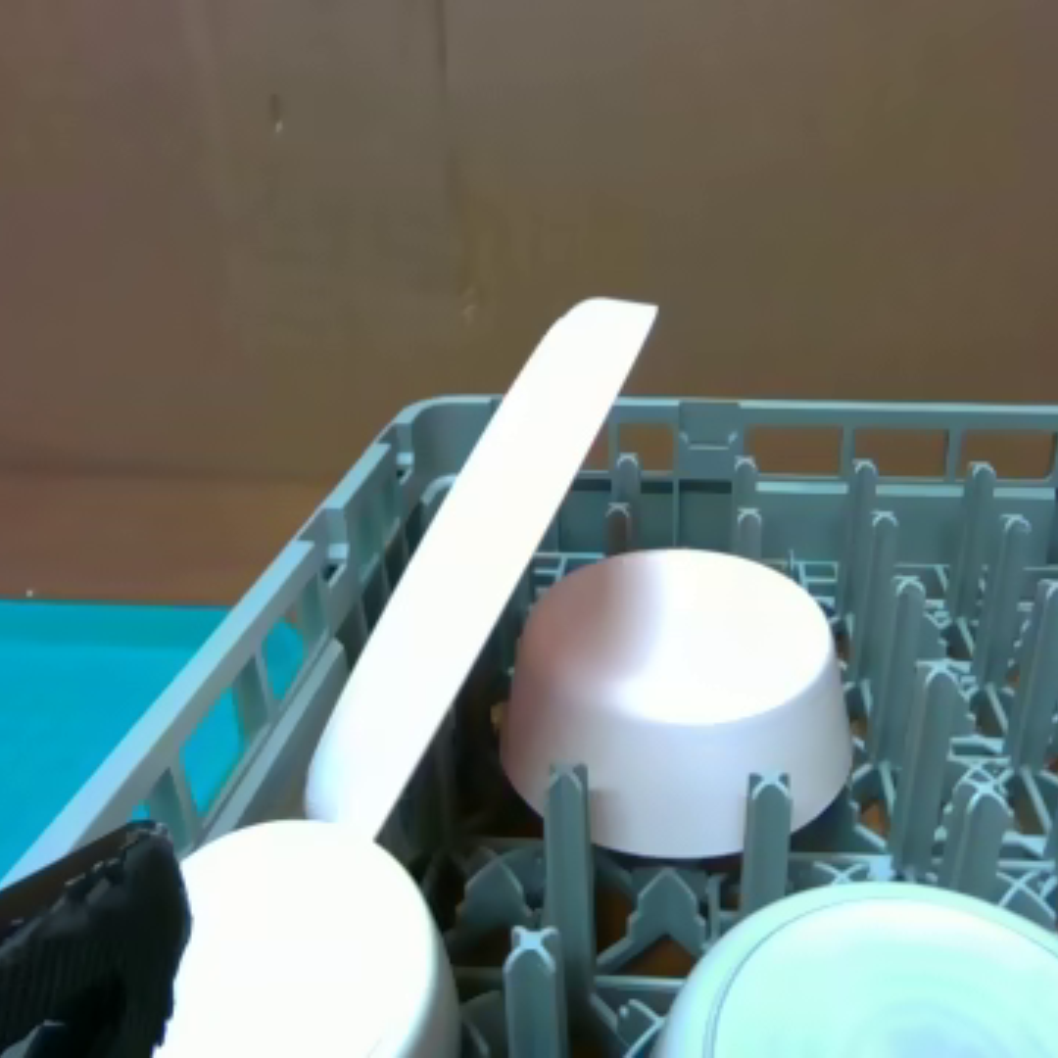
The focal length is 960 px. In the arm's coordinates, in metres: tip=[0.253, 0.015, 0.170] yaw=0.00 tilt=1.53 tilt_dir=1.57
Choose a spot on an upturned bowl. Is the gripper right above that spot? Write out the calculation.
Upturned bowl: pixel (674, 692)
Going straight down, the gripper lands: below the picture
Gap right in the picture ≈ 0.009 m
Gap up in the picture ≈ 0.152 m
Picture right, in the arm's axes = (cos(yaw), sin(yaw)) = (cos(0.00), sin(0.00)) = (1.000, 0.000)
Picture up, in the arm's axes = (-sin(yaw), cos(yaw)) = (0.000, 1.000)
Move = gap right × picture right + gap up × picture up = 0.009 × (1.000, 0.000) + 0.152 × (0.000, 1.000) = (0.009, 0.152) m
Goal = tip + move = (0.253, 0.015) + (0.009, 0.152) = (0.262, 0.167) m
Length of the move = √(0.009² + 0.152²) = 0.152 m
Lined up (within 0.02 m)? 0.152 ≥ 0.02, so no
